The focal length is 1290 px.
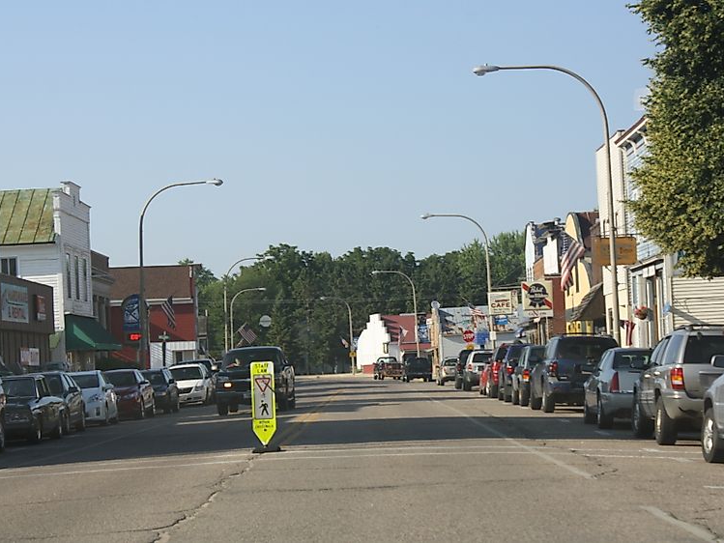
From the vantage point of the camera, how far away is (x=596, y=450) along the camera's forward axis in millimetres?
18879

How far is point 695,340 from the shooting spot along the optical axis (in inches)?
769

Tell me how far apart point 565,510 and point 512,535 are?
163 centimetres

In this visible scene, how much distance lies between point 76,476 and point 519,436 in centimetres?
819

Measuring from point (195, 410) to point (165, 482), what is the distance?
93.9ft

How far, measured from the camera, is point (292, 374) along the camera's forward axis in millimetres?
37694

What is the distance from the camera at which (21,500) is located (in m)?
14.6

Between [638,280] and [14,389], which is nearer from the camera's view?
[14,389]

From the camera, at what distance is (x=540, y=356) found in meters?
34.8

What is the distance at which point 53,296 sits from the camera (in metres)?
58.6

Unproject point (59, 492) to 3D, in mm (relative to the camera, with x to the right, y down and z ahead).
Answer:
(-3636, 2655, 15465)

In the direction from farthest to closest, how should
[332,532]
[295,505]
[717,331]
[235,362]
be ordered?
[235,362]
[717,331]
[295,505]
[332,532]

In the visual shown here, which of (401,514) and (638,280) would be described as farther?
(638,280)

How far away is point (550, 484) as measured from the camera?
554 inches

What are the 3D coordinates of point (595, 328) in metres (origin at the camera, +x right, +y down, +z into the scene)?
(11.77, 2.89, 65.11)

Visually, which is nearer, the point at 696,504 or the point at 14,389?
the point at 696,504

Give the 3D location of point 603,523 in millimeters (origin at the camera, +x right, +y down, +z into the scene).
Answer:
(2030, 2115, 10874)

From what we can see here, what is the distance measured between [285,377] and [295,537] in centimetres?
2547

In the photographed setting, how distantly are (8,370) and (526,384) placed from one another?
18.2 meters

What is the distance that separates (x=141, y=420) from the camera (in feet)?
124

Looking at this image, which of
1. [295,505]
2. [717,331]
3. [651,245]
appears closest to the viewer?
[295,505]

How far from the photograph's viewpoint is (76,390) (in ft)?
104

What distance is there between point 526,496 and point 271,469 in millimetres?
4924
